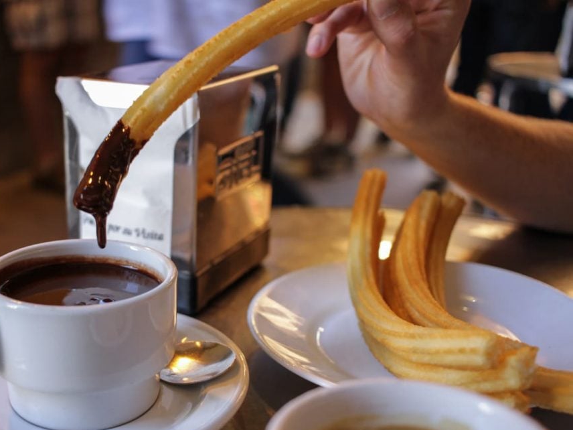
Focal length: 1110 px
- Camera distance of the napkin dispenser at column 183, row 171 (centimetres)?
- 58.8 centimetres.
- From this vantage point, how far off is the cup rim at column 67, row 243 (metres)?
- 0.528 metres.
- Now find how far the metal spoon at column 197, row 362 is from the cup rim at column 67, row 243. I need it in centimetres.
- 8.4 centimetres.
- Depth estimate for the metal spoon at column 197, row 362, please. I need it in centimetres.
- 52.2 centimetres.
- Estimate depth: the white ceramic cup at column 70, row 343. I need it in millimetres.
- 464 millimetres.
